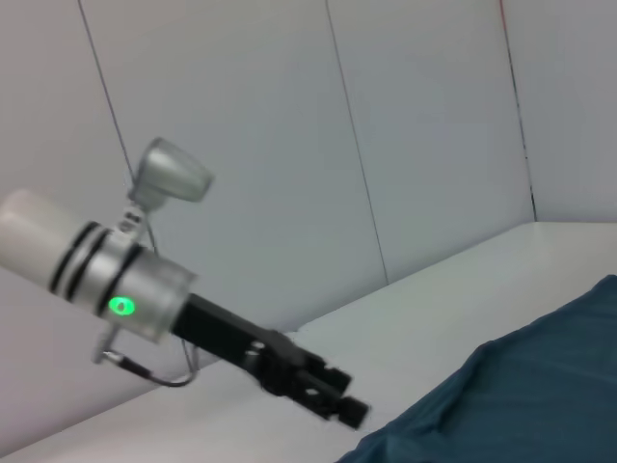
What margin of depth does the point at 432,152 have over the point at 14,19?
0.334 metres
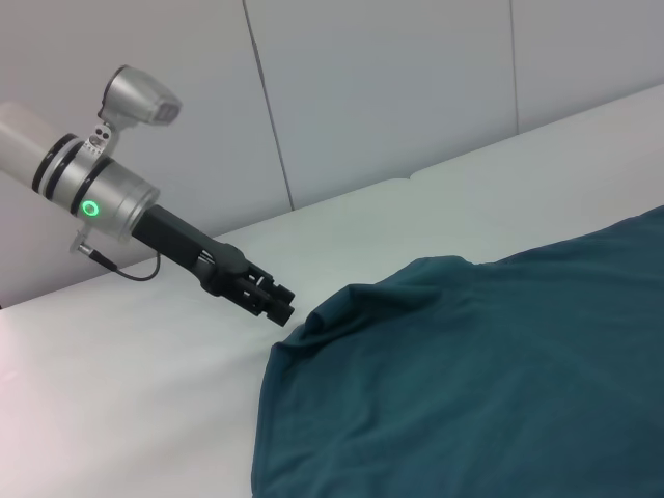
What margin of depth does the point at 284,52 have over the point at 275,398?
0.314 metres
